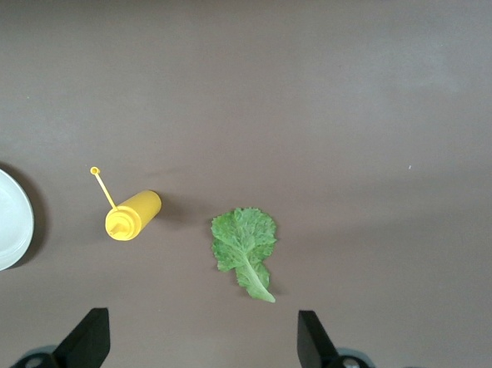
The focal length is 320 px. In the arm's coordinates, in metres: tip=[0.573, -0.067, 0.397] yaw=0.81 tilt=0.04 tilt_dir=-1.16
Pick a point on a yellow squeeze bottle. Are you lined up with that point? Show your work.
Yellow squeeze bottle: at (130, 216)
Where the gripper would land: (222, 200)
Offset right in the image: about -0.115 m
Offset up in the image: about 0.004 m
Image right, in the arm's axes = (cos(yaw), sin(yaw)) = (cos(0.81), sin(0.81)) = (0.689, 0.724)
Image up, in the arm's axes = (-sin(yaw), cos(yaw)) = (-0.724, 0.689)
Move = offset right * image right + offset up * image up = -0.115 * (0.689, 0.724) + 0.004 * (-0.724, 0.689) = (-0.082, -0.081) m
Target = tip + move = (0.573, -0.067) + (-0.082, -0.081) = (0.491, -0.148) m
Distance to move = sqrt((-0.082)^2 + (-0.081)^2) = 0.115 m
Lined up (within 0.02 m)? 0.115 >= 0.02, so no
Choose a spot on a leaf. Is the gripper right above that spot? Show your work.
Leaf: at (245, 240)
Where the gripper would land: (222, 200)
Offset right in the image: about 0.037 m
Offset up in the image: about -0.065 m
Image right, in the arm's axes = (cos(yaw), sin(yaw)) = (cos(0.81), sin(0.81)) = (0.689, 0.724)
Image up, in the arm's axes = (-sin(yaw), cos(yaw)) = (-0.724, 0.689)
Move = offset right * image right + offset up * image up = 0.037 * (0.689, 0.724) + (-0.065) * (-0.724, 0.689) = (0.073, -0.018) m
Target = tip + move = (0.573, -0.067) + (0.073, -0.018) = (0.646, -0.085) m
Distance to move = sqrt(0.073^2 + (-0.018)^2) = 0.075 m
Lined up (within 0.02 m)? 0.075 >= 0.02, so no
